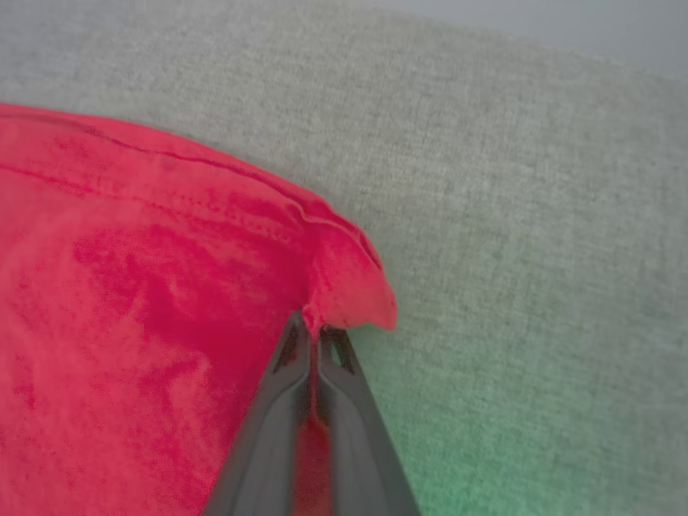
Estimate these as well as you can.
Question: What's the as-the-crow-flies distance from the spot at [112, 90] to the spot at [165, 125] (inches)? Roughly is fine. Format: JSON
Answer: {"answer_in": 1}

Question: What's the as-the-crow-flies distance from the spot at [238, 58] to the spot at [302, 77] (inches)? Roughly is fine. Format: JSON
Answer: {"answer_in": 1}

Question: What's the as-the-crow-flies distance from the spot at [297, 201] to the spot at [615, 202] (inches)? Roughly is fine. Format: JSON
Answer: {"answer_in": 3}

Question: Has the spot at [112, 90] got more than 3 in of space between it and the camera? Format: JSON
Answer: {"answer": true}

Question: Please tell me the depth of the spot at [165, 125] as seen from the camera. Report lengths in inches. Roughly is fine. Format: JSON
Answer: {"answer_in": 4}

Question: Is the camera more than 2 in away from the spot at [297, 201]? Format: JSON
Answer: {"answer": true}

